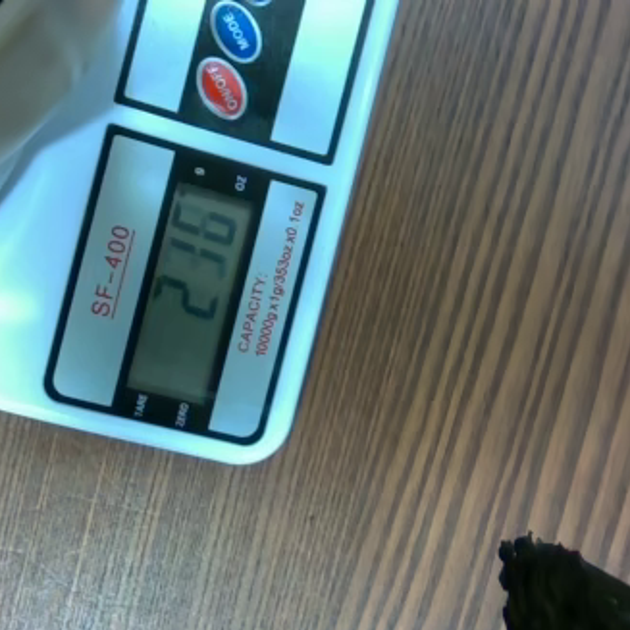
Operator: Was the camera aimed too far left to have the display centred?
(1) yes
(2) no
Robot: (2) no
Operator: To keep a napkin apart from the display, which side of the photo, left or right, should it be placed on?
(1) left
(2) right
Robot: (2) right
Operator: In photo terms, if a rope tied to the scale @ [89, 299] is pulled rightwards, does the scale @ [89, 299] move away from the centre or toward the centre?
(1) toward the centre
(2) away from the centre
Robot: (1) toward the centre
